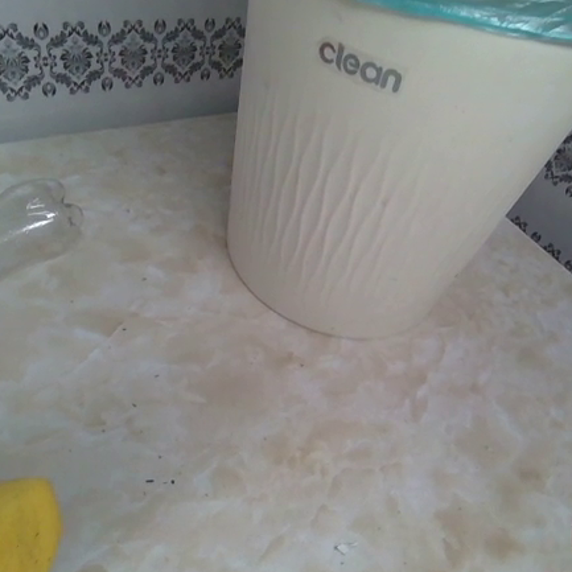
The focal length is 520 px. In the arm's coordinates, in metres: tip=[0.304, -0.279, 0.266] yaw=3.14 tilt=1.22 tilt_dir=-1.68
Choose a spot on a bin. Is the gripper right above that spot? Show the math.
Bin: at (402, 196)
Going straight down, the gripper lands: below the picture
Offset right in the picture ≈ 0.080 m
Offset up in the picture ≈ 0.250 m
Picture right, in the arm's axes = (cos(yaw), sin(yaw)) = (cos(3.14), sin(3.14)) = (-1.000, 0.002)
Picture up, in the arm's axes = (-sin(yaw), cos(yaw)) = (-0.002, -1.000)
Move = offset right × picture right + offset up × picture up = 0.080 × (-1.000, 0.002) + 0.250 × (-0.002, -1.000) = (-0.081, -0.250) m
Goal = tip + move = (0.304, -0.279) + (-0.081, -0.250) = (0.223, -0.529) m
Distance to move = √((-0.081)² + (-0.250)²) = 0.263 m
Lined up (within 0.02 m)? 0.263 ≥ 0.02, so no
